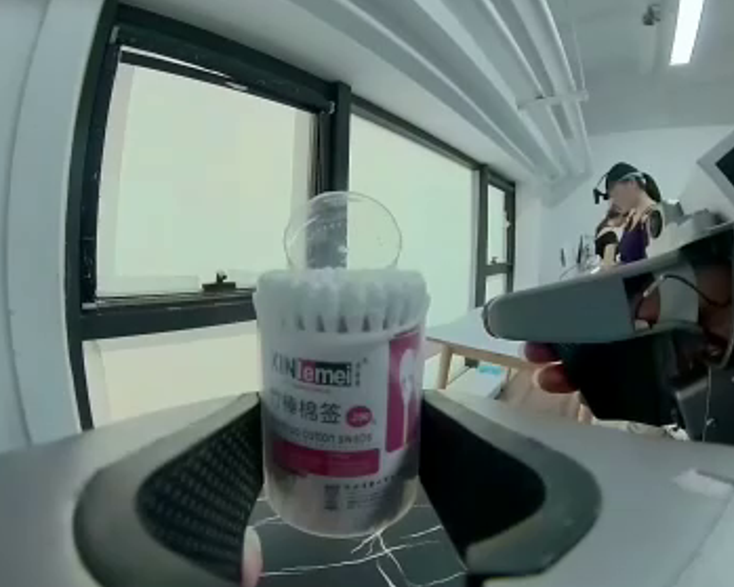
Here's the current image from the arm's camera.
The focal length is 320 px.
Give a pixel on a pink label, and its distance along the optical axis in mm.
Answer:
(343, 421), 90 millimetres
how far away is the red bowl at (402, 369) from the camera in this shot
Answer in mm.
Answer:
I'd need a view that shows the red bowl, and this one doesn't.
